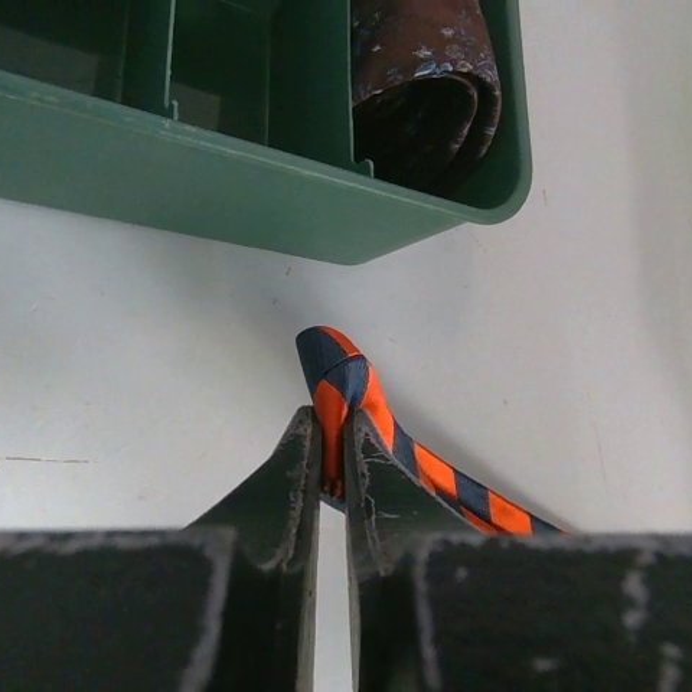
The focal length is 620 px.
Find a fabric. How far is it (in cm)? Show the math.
Pixel: (427, 85)
Endpoints: (353, 98), (500, 98)
Size in the image = 500 - 353 = 147 px
Physical size ≈ 4.8 cm
Distance = focal length × physical size / size in the image = 620 × 4.8 / 147 = 20.2 cm
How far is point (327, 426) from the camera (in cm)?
12.9
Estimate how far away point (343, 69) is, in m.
0.204
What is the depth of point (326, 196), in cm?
18.4
